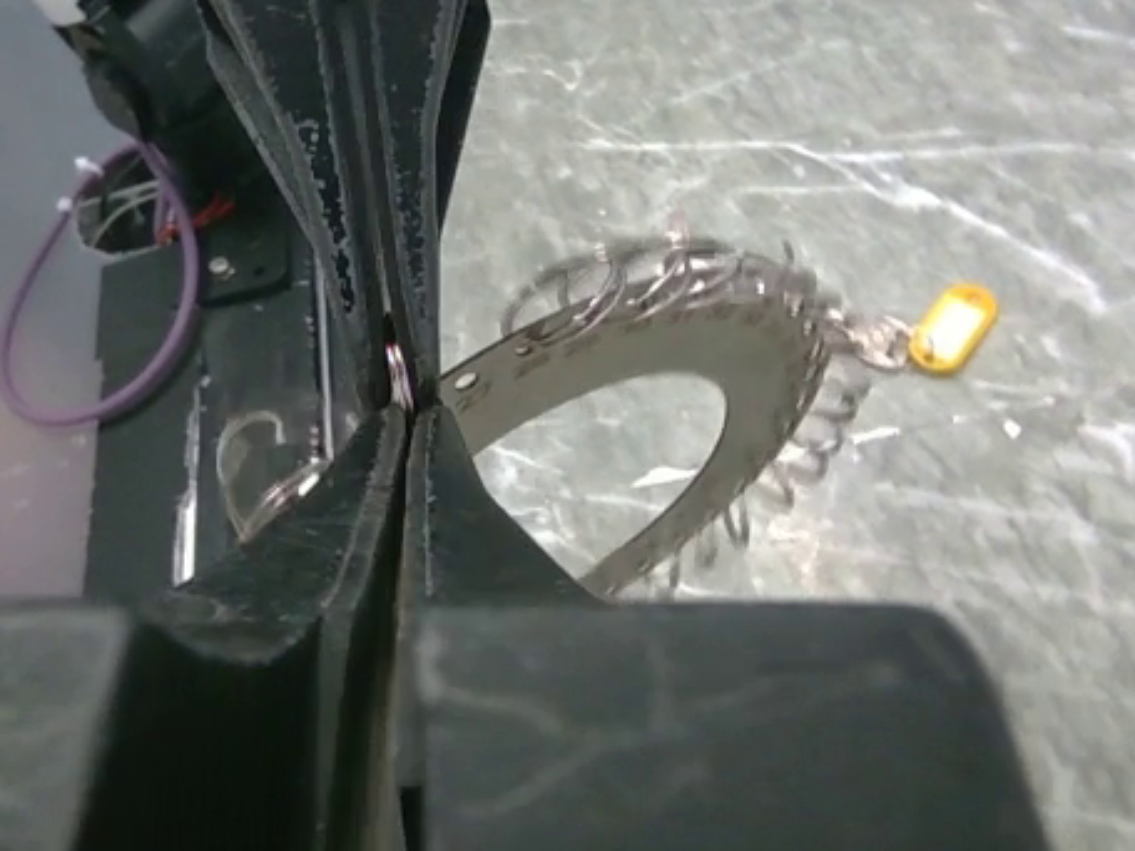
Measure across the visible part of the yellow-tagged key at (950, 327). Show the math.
Physical size ~ 2.4 cm
Edge pixels: (929, 309), (975, 347)
Apparent size = sqrt((975 - 929)**2 + (347 - 309)**2) = 60 px
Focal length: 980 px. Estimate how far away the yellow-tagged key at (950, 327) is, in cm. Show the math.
Depth = focal length * physical size / apparent size = 980 * 2.4 / 60 = 39.2 cm
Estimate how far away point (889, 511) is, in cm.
38.6
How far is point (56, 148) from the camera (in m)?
0.640
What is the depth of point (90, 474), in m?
0.491
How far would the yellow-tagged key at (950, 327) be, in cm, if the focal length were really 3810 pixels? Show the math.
Depth = focal length * physical size / apparent size = 3810 * 2.4 / 60 = 152.4 cm
